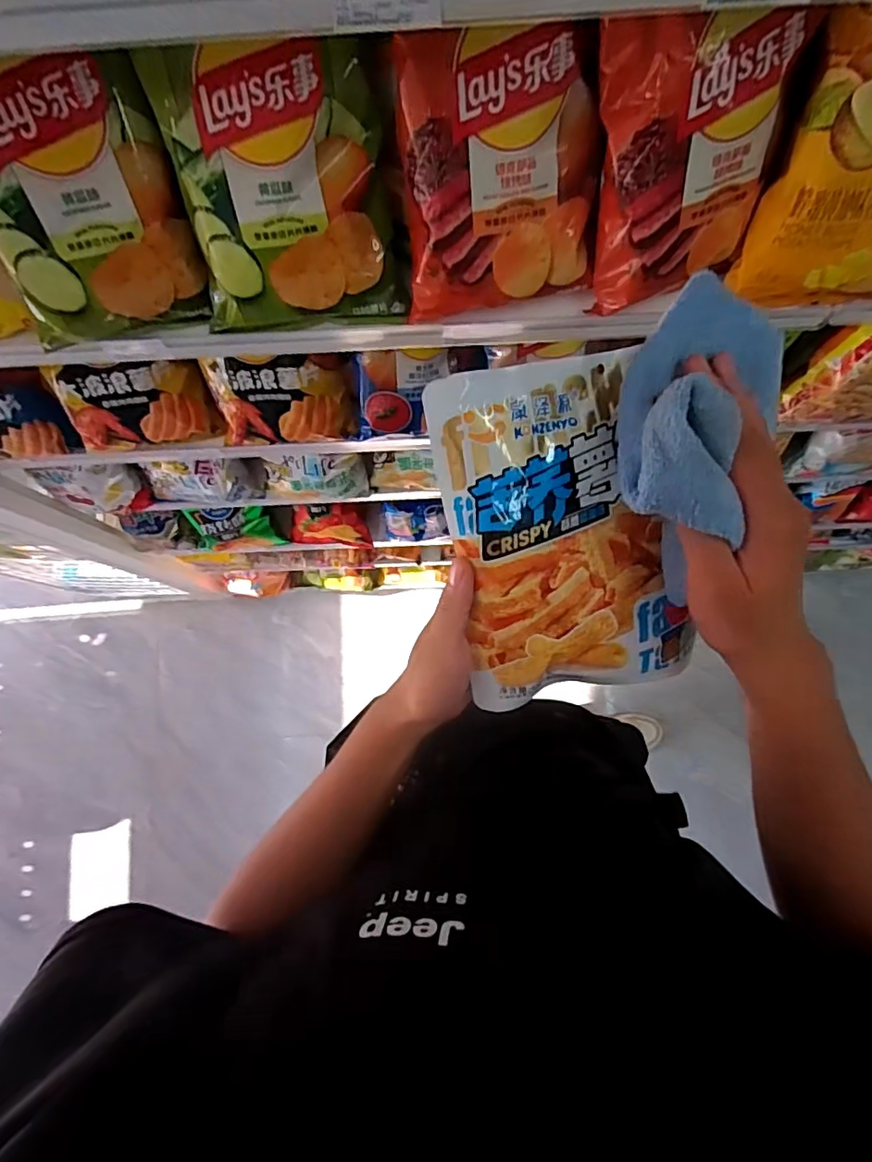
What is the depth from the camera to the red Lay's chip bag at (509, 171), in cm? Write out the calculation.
Edge pixels: (492, 26), (492, 309)
Physical size across the line of sight ≈ 20.6 cm
Size in pixels = 309 − 26 = 283 px
Focal length ≈ 550 px
Distance from the camera = focal length × physical size ÷ size in pixels = 550 × 20.6 ÷ 283 = 40.0 cm
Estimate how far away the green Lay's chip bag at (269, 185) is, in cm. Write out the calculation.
Edge pixels: (247, 39), (292, 326)
Physical size across the line of sight ≈ 21.1 cm
Size in pixels = √((292 − 247)² + (326 − 39)²) = 291 px
Distance from the camera = focal length × physical size ÷ size in pixels = 550 × 21.1 ÷ 291 = 39.9 cm
